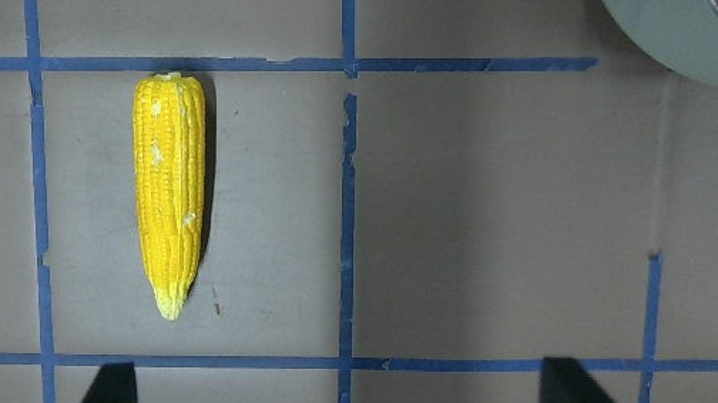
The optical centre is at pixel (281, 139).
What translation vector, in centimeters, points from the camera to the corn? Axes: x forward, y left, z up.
(45.4, 7.7, 2.1)

